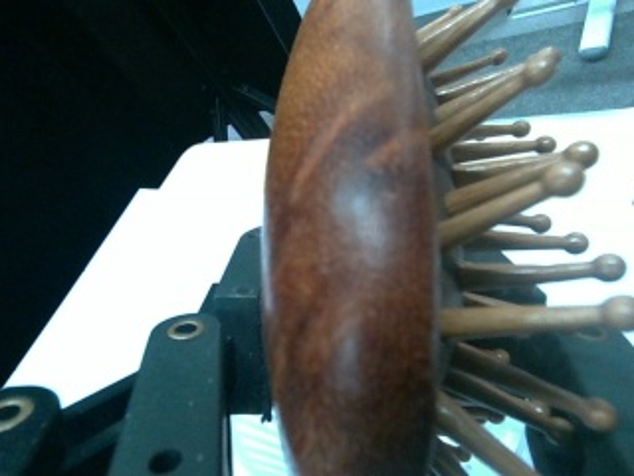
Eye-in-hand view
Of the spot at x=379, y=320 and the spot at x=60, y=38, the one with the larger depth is the spot at x=60, y=38.
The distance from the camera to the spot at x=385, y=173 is 5 cm.
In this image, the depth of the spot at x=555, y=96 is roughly 109 cm.
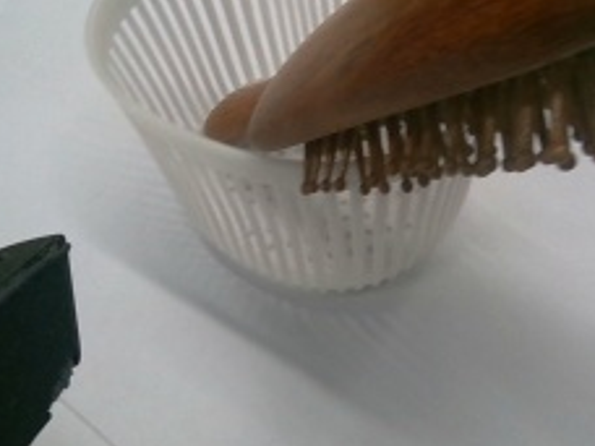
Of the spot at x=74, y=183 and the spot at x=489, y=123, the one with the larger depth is the spot at x=74, y=183.
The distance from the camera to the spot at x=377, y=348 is 22 cm.
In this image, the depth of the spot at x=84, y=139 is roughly 29 cm.
